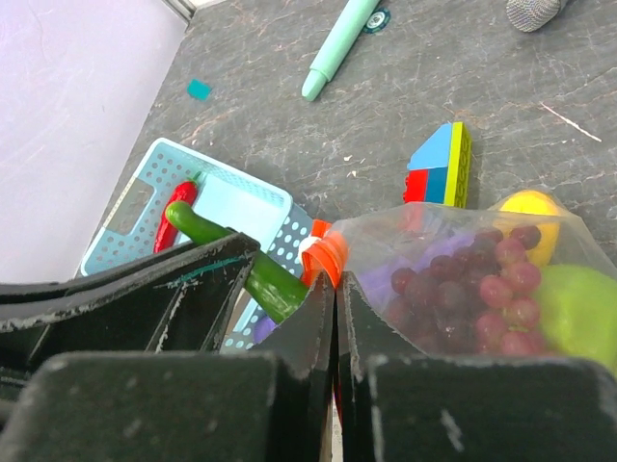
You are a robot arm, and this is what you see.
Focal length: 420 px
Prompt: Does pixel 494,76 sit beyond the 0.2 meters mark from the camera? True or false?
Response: True

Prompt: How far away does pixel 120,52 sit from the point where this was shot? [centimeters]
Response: Approximately 84.7 centimeters

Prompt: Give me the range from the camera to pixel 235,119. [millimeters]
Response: Approximately 649 millimeters

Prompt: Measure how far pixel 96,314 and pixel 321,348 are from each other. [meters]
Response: Approximately 0.113 meters

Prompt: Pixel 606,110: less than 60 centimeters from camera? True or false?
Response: True

